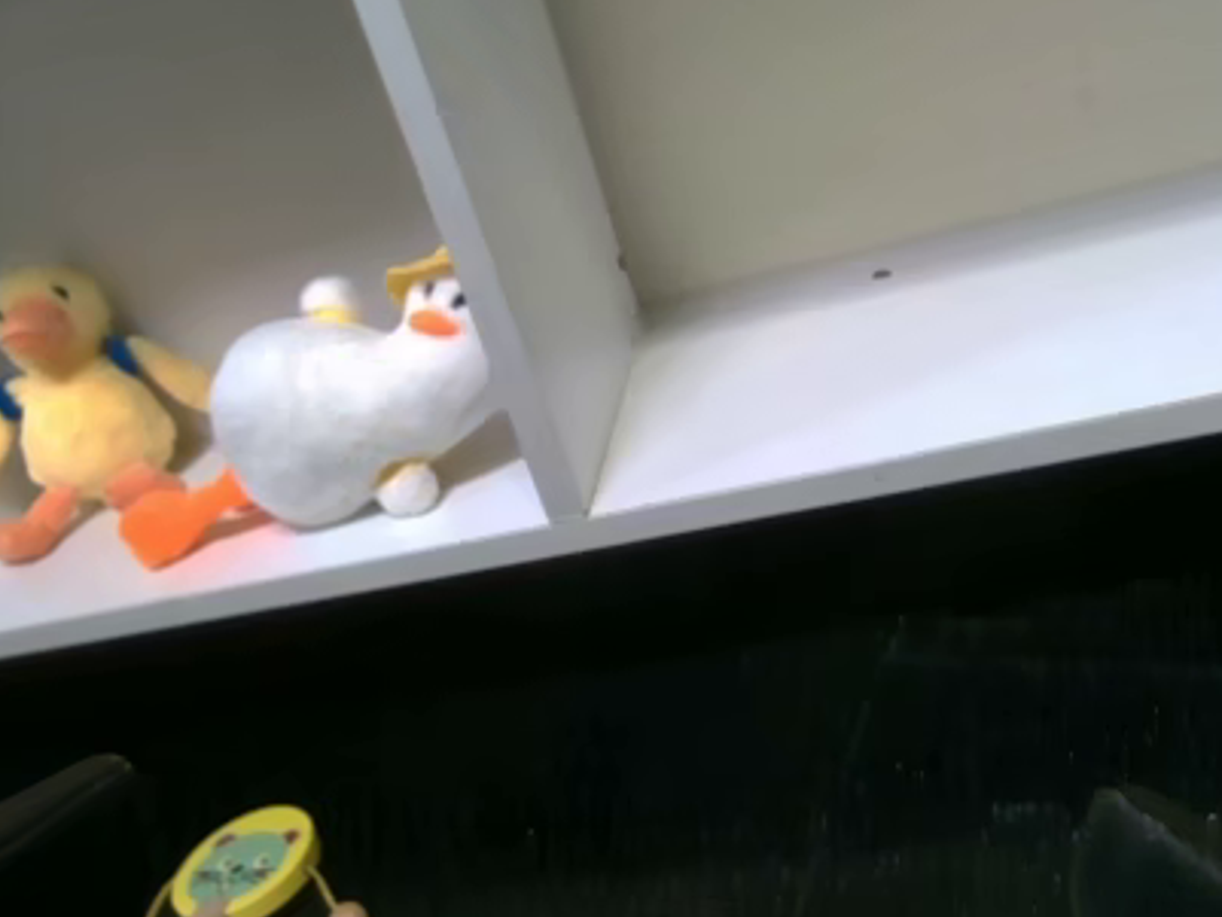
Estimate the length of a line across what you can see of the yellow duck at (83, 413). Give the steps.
True size ≈ 11.2 cm
Edges: (61, 538), (105, 298)
Size in pixels = sqrt((105 - 61)^2 + (538 - 298)^2) = 244 px
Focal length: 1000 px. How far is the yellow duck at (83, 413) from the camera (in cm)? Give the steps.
Depth = focal length * true size / size in pixels = 1000 * 11.2 / 244 = 45.9 cm
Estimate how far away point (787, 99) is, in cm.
44.2
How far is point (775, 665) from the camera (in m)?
0.365
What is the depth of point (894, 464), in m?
0.301
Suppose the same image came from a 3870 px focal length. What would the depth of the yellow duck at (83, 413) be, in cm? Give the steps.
Depth = focal length * true size / size in pixels = 3870 * 11.2 / 244 = 177.6 cm
